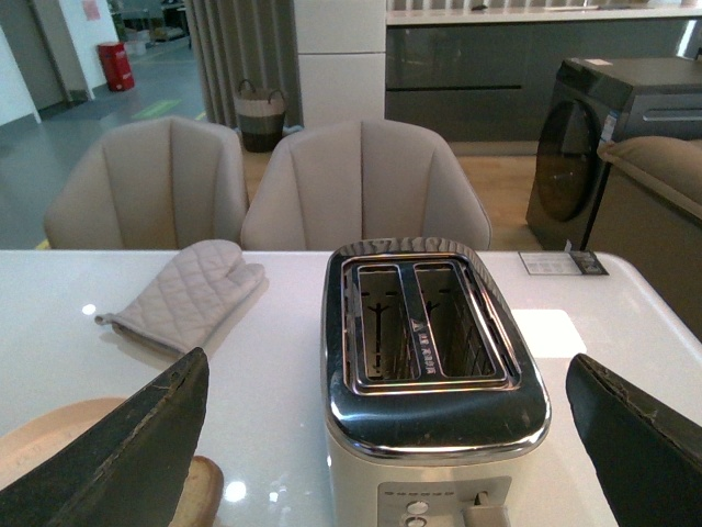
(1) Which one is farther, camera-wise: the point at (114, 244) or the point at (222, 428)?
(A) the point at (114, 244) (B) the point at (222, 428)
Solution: (A)
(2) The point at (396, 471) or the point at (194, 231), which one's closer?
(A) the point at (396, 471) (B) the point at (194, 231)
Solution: (A)
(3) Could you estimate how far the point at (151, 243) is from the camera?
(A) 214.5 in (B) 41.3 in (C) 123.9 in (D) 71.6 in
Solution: (B)
